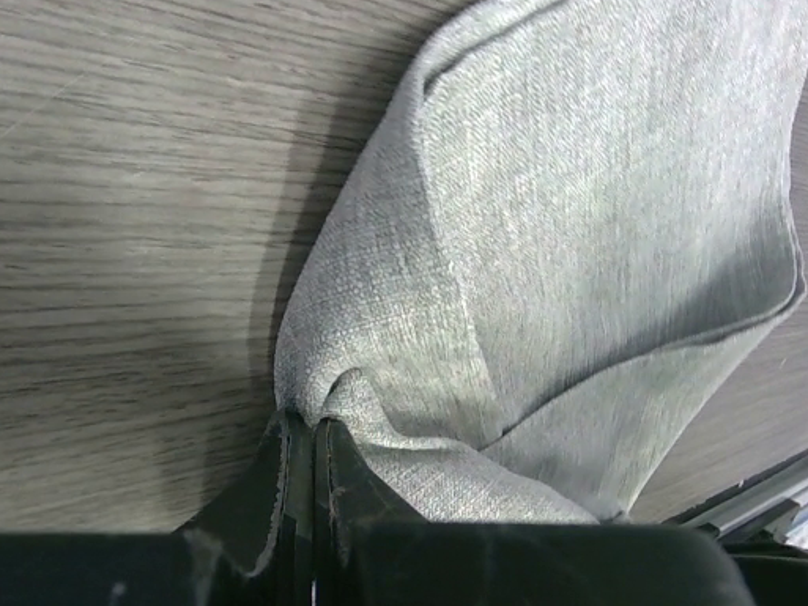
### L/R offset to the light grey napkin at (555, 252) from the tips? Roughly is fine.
Right 7 cm

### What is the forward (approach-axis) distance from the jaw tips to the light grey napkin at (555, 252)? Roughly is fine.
6 cm

